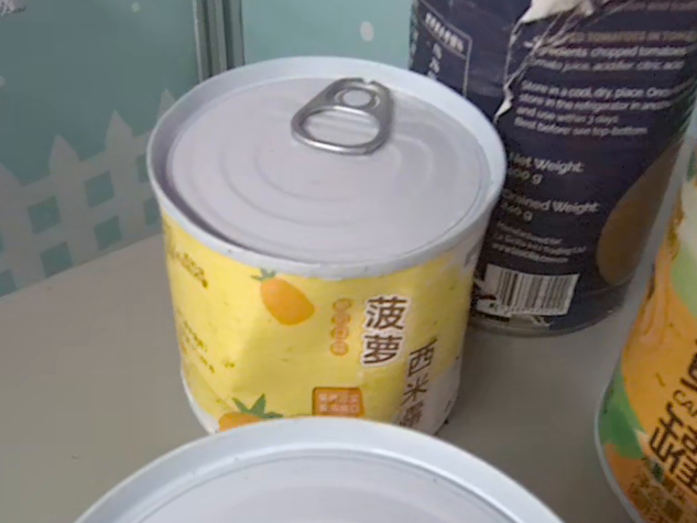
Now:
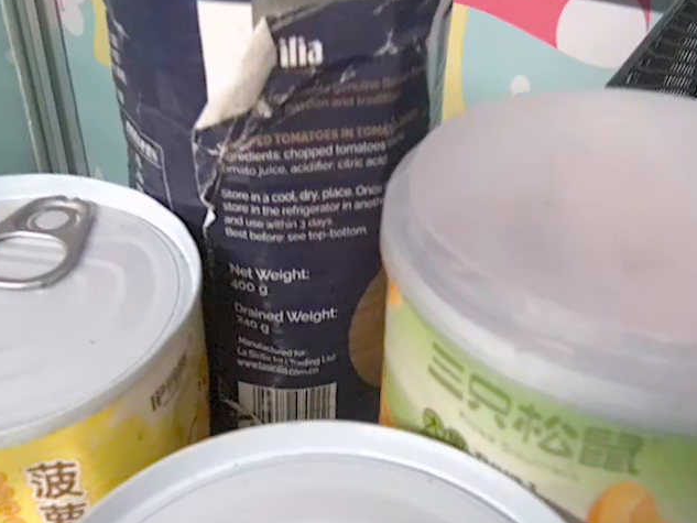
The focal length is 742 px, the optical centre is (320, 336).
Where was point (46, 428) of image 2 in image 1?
[398, 266]
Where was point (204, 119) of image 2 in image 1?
[531, 13]
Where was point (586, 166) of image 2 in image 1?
out of view
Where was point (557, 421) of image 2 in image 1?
out of view
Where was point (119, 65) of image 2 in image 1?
out of view
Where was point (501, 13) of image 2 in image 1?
out of view
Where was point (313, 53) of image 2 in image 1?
out of view
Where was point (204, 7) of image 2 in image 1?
out of view
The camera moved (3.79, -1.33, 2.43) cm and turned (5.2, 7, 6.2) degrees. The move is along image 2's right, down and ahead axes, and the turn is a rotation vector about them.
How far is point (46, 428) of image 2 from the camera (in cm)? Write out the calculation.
Same point in image 1: (398, 266)
Lens distortion: small
With the camera's turn undone = (398, 266) rotated by (-5.2, -7, -6.2) degrees = (303, 331)
Parallax in x = 303 - 46 = 257 px
Pixels from centre = 303 - 320 = -17 px
Depth = (focal length * move right - pixels from centre * move ahead) / parallax = (742 * 3.79 - (-17) * 2.43) / 257 = (2812.18 - (-41.31)) / 257 = 2853.49 / 257 = 11.1 cm
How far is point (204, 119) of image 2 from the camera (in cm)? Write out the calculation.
Same point in image 1: (531, 13)
Lens distortion: small, but non-square pixels can throw off triangulation
Estimated depth ~ 13.2 cm
